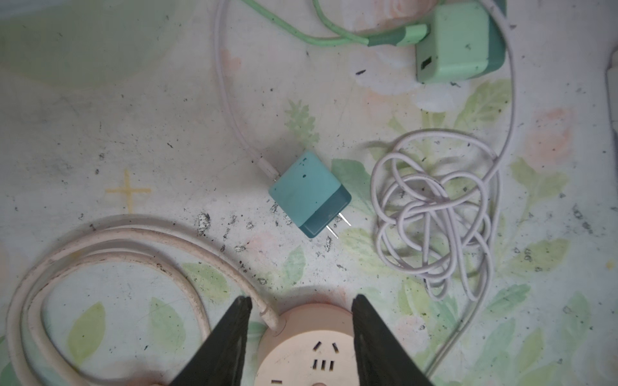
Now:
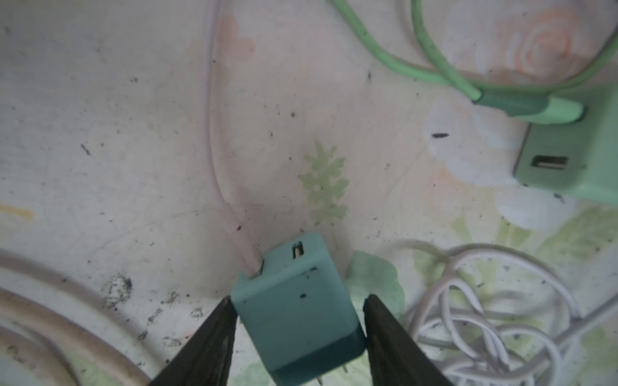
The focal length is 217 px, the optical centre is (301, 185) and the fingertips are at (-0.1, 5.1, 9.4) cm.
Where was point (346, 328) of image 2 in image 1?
[334, 187]
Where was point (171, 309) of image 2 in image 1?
[235, 227]
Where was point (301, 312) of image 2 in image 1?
[306, 185]
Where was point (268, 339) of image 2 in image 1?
[294, 207]
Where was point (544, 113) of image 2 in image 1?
[406, 37]
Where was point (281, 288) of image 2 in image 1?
[292, 175]
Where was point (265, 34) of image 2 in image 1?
[244, 52]
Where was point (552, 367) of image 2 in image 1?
[481, 193]
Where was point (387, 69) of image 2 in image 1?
[314, 46]
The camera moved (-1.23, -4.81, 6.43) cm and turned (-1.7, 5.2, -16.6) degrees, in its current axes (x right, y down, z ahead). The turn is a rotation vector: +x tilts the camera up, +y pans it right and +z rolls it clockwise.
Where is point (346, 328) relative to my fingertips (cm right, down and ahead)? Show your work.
Match in image 1: (334, 187)
Lens distortion: small
Without the rotation = (334, 187) rotated by (1.7, -5.2, 16.6) degrees = (313, 187)
Disparity in y = 187 - 328 = -141 px
Pixels from centre = 187 - 185 = 2 px
Depth = (focal length * move down - pixels from centre * move ahead) / disparity = (217 * (-4.81) - 2 * 6.43) / (-141) = (-1043.77 - 12.86) / (-141) = -1056.63 / (-141) = 7.5 cm
Right of the camera ~ 1.5 cm
Down from the camera ~ 4.6 cm
From the fingertips = (right, down, depth) - fingertips = (1.5, 4.6, 7.5) - (-0.1, 5.1, 9.4) = (1.6, -0.5, -1.9) cm
Between the fingers? maybe
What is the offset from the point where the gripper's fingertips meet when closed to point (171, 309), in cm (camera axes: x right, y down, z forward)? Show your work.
Match in image 1: (235, 227)
Lens distortion: small
Without the rotation = (235, 227) rotated by (1.7, -5.2, 16.6) degrees = (205, 198)
Disparity in y = 198 - 309 = -111 px
Pixels from centre = 198 - 185 = 13 px
Depth = (focal length * move down - pixels from centre * move ahead) / disparity = (217 * (-4.81) - 13 * 6.43) / (-111) = (-1043.77 - 83.59) / (-111) = -1127.36 / (-111) = 10.2 cm
Right of the camera ~ -6.1 cm
Down from the camera ~ 5.5 cm
From the fingertips = (right, down, depth) - fingertips = (-6.1, 5.5, 10.2) - (-0.1, 5.1, 9.4) = (-6.0, 0.4, 0.8) cm
Between the fingers? no
